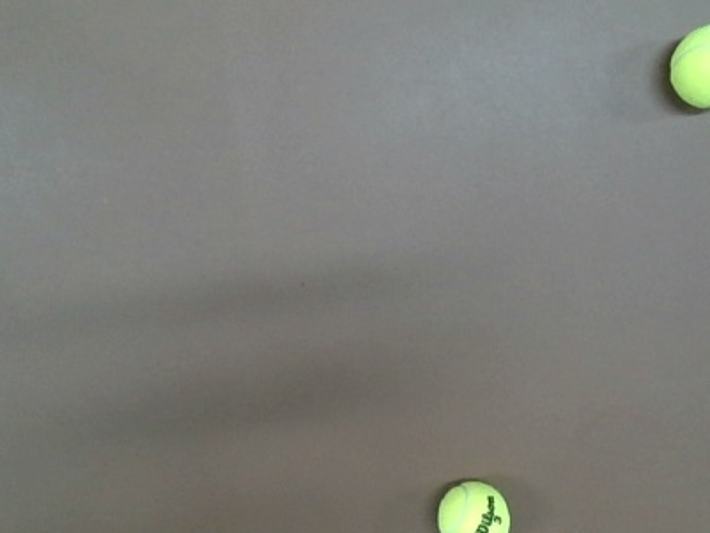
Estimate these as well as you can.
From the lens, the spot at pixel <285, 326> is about 660 mm away.
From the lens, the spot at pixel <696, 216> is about 612 mm away.
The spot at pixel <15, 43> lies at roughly 640 mm from the camera.
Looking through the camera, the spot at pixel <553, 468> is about 659 mm away.
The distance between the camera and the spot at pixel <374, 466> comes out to 674 mm.
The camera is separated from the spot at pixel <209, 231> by 652 mm.
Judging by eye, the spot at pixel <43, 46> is 638 mm from the camera.
